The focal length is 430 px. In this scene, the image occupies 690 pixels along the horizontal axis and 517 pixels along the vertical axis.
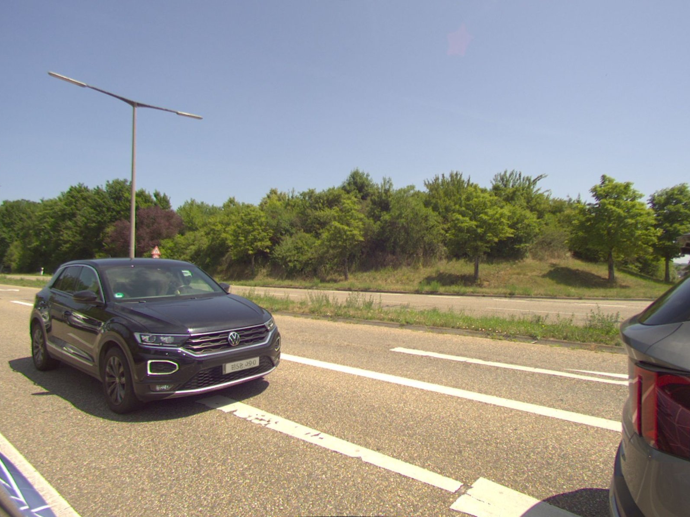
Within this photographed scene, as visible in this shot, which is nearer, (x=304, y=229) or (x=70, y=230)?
(x=304, y=229)

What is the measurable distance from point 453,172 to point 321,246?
13.5m

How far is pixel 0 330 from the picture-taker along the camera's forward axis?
31.8 feet

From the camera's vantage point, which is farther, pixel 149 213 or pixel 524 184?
pixel 149 213

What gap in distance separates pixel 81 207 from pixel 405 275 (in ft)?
180

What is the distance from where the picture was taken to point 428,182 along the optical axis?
117 feet

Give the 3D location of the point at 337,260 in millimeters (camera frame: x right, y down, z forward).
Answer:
(-528, 111, 34429)

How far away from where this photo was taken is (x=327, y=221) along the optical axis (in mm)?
36517

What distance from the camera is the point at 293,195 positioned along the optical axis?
148 feet

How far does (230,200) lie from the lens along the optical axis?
2462 inches

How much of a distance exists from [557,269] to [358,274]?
14.3m

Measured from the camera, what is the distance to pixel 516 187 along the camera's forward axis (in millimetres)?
35345

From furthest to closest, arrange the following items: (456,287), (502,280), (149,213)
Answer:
(149,213)
(502,280)
(456,287)

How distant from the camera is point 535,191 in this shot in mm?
35540

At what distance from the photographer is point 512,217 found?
102 feet

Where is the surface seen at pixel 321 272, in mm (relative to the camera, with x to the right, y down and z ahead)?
(-1780, 1115, 33874)

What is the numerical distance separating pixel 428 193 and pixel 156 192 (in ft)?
119

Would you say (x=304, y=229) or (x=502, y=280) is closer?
(x=502, y=280)

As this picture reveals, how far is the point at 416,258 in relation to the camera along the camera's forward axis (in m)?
32.8

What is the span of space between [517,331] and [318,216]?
3073 centimetres

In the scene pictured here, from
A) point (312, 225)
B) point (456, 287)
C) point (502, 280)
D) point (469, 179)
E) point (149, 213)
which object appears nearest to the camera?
point (456, 287)

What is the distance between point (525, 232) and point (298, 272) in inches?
703

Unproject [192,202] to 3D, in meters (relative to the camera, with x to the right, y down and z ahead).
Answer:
(-18.46, -6.57, 52.11)
